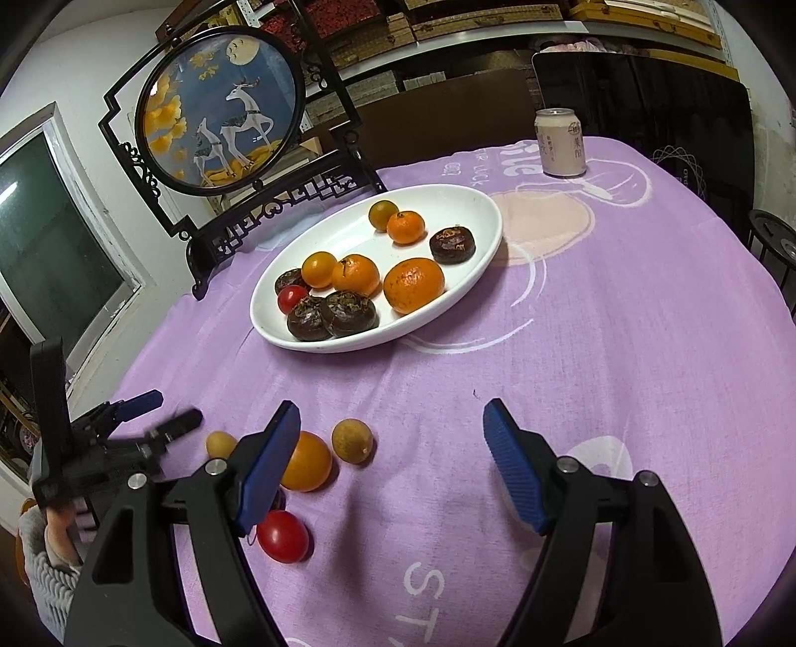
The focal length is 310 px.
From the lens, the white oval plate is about 14.5 inches away.
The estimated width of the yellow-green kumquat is 1.0 inches.
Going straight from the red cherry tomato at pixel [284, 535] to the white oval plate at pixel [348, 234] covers 13.0 inches.
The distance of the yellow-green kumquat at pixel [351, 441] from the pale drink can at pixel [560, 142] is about 15.5 inches.
